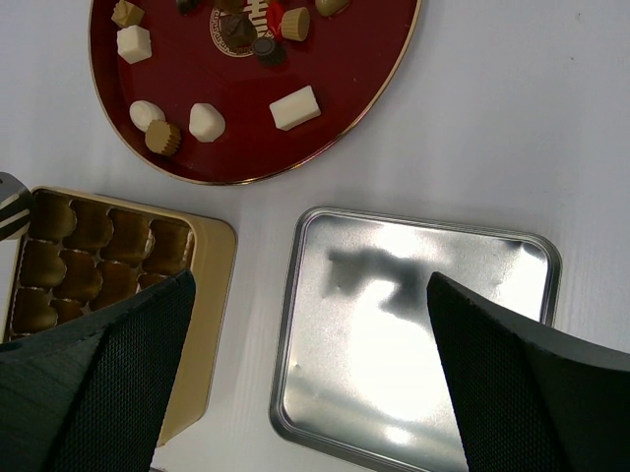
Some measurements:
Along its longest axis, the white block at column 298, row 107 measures 36 millimeters.
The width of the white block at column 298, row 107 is 23 millimeters.
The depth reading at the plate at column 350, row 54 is 301 millimeters.
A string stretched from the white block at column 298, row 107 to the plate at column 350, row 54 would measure 60 millimeters.
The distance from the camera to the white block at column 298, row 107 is 296 millimeters.
